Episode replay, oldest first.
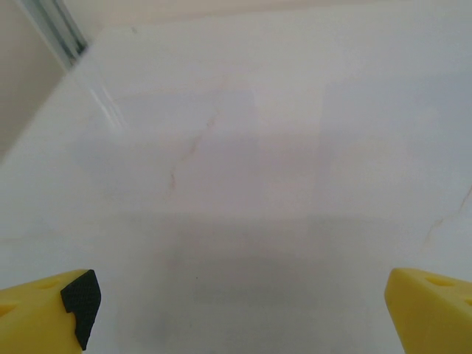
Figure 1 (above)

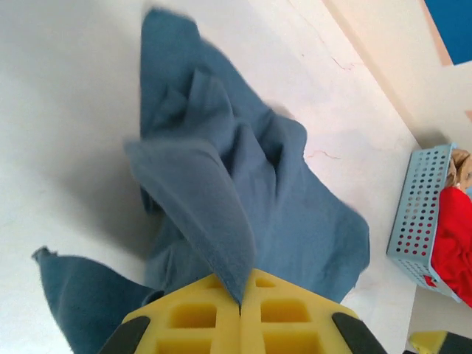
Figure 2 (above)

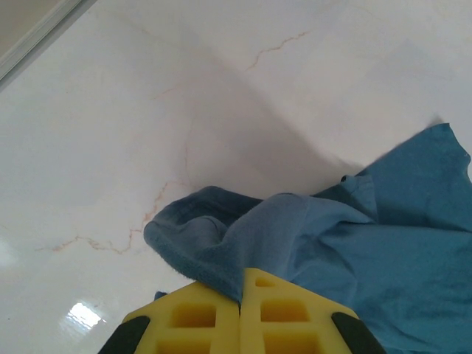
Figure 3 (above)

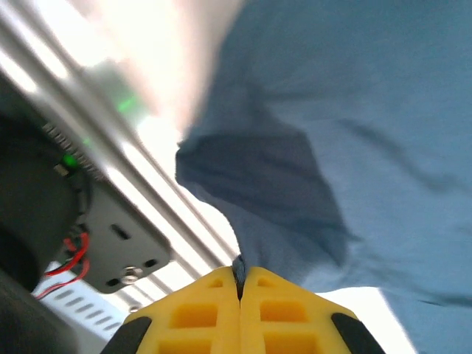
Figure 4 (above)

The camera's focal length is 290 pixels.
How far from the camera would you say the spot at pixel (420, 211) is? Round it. 0.22 meters
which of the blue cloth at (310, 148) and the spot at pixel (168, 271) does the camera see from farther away The spot at pixel (168, 271)
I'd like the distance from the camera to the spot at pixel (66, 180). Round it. 0.16 meters
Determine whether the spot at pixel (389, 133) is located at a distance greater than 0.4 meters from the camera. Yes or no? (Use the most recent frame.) No
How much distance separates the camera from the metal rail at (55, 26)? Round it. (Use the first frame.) 0.41 meters
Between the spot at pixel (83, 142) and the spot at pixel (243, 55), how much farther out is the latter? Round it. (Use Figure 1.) 0.05 meters
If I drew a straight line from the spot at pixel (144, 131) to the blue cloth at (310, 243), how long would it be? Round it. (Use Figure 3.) 0.21 meters
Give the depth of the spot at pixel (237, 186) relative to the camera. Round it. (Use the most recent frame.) 0.20 meters
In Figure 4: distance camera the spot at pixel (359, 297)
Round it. 0.28 meters
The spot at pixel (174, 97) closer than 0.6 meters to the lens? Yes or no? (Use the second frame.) Yes
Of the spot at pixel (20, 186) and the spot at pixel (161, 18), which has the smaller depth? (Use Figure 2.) The spot at pixel (20, 186)
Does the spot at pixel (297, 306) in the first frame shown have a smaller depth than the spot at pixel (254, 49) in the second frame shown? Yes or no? Yes
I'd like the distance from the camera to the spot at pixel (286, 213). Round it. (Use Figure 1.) 0.20 meters
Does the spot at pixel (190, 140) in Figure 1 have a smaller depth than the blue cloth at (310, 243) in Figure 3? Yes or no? Yes
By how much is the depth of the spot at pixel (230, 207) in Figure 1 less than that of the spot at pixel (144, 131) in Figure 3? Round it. 0.10 meters
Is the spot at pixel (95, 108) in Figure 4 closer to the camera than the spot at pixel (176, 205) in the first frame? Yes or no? Yes
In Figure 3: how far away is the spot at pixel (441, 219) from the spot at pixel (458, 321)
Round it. 0.11 meters
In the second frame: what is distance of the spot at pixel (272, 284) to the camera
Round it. 0.08 meters
